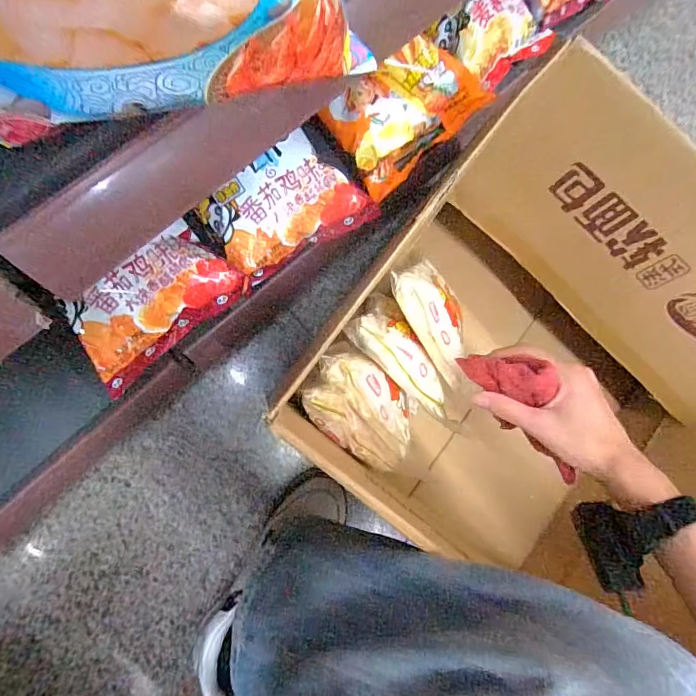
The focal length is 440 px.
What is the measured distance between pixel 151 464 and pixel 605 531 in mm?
530

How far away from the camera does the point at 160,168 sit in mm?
224

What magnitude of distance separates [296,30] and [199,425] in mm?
531

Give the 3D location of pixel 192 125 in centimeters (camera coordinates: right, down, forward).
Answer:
(-7.6, -10.9, 21.5)

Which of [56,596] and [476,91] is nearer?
[476,91]

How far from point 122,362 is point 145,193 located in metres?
0.251

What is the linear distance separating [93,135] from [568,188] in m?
0.456

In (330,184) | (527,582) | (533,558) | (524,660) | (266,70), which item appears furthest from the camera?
(533,558)

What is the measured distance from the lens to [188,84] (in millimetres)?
165

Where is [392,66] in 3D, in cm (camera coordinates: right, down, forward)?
(4.5, -28.3, 44.2)

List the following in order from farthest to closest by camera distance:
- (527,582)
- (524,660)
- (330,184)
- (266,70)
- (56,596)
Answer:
(56,596), (330,184), (527,582), (524,660), (266,70)

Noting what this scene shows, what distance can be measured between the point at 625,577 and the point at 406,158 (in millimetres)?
438

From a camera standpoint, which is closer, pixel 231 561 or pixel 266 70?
pixel 266 70

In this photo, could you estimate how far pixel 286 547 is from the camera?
46.5 centimetres

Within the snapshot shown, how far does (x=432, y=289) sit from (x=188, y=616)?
21.16 inches

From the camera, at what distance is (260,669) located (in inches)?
16.91

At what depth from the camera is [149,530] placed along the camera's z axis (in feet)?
1.938

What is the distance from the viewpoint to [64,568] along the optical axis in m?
0.572

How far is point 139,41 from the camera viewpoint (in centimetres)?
14.0

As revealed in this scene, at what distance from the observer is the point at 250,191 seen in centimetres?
43.1

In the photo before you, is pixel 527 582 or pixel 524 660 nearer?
pixel 524 660

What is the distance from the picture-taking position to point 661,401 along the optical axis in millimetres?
588

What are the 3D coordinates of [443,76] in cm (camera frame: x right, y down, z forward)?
(9.8, -28.0, 45.3)
